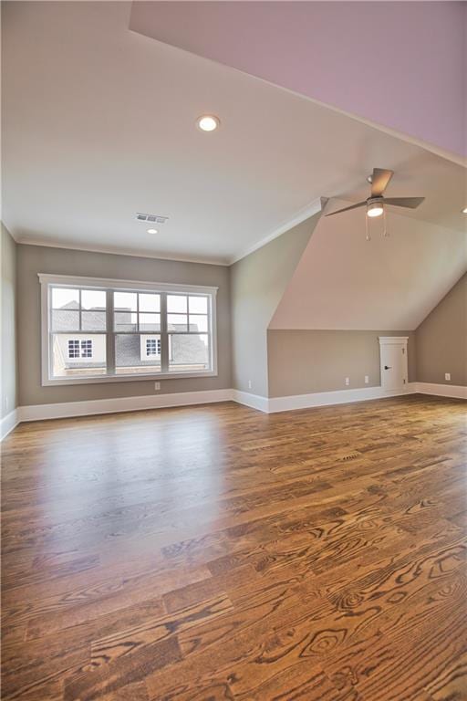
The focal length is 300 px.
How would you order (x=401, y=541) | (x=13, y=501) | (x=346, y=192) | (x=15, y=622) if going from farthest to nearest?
(x=346, y=192) → (x=13, y=501) → (x=401, y=541) → (x=15, y=622)

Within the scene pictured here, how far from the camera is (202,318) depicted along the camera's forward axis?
237 inches

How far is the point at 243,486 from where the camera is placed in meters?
2.36

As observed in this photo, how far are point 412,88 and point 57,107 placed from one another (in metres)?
2.35

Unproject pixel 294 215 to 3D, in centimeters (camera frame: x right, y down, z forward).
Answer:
(81, -181, 398)

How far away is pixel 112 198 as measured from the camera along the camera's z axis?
3.45 metres

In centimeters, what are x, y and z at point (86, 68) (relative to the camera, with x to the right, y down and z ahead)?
(-91, -174, 184)

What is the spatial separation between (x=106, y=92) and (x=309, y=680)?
10.5 feet

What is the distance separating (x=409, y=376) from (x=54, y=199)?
7.16 m

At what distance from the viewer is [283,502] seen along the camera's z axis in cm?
211

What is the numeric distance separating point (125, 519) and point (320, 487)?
4.71 ft

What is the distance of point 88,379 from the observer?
4.98 metres

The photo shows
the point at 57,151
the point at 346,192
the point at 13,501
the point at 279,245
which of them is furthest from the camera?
the point at 279,245

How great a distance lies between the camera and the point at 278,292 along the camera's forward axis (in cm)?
455

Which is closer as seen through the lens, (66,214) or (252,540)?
(252,540)

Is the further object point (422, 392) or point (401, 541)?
point (422, 392)

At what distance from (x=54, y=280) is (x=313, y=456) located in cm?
466

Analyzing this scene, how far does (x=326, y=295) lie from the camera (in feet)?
15.9

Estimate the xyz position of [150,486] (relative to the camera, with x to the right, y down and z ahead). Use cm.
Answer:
(-67, 110, 239)

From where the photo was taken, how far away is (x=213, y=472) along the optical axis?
8.63ft

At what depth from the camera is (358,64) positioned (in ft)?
5.27

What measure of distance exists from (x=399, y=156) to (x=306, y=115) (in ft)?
3.68

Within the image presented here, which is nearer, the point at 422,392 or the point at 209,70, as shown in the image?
the point at 209,70
